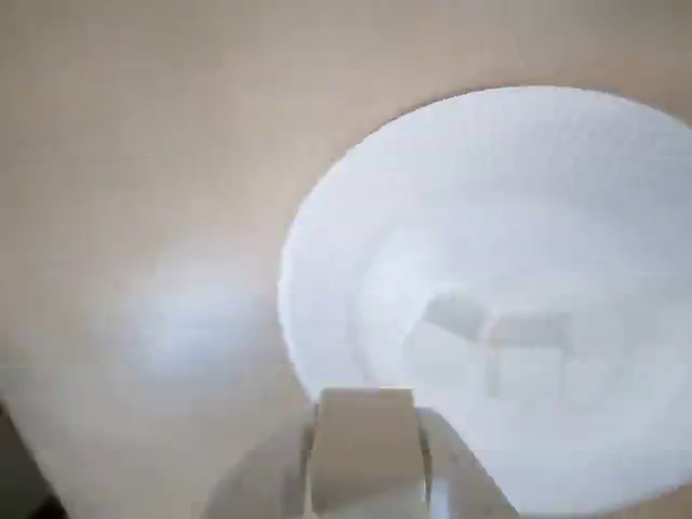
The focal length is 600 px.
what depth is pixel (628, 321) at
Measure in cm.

19.3 centimetres

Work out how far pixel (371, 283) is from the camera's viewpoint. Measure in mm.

210 millimetres

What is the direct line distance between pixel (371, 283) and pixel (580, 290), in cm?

7.3 centimetres

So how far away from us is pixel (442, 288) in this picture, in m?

0.205 metres

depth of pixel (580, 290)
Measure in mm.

194 millimetres

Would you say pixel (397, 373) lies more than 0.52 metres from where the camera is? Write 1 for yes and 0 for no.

0

